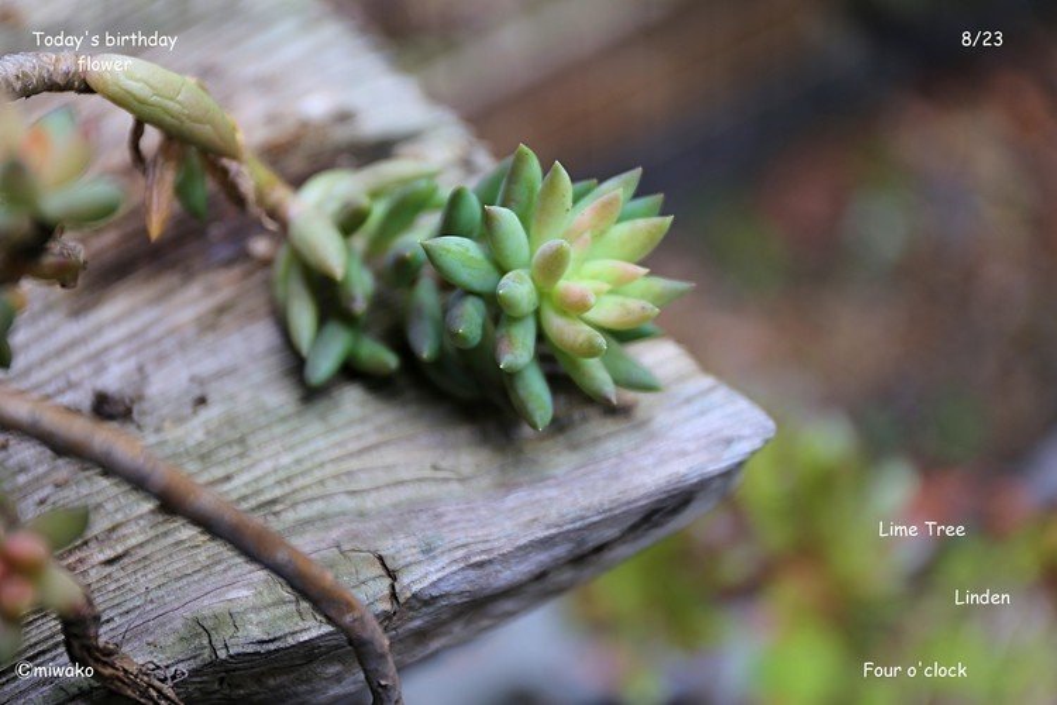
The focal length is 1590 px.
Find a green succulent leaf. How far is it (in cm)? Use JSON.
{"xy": [165, 102], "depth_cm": 25.0}
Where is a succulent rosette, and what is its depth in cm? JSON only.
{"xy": [474, 279], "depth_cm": 25.3}
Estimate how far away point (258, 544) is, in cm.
21.7
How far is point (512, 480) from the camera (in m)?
0.257
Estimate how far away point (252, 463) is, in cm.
26.0
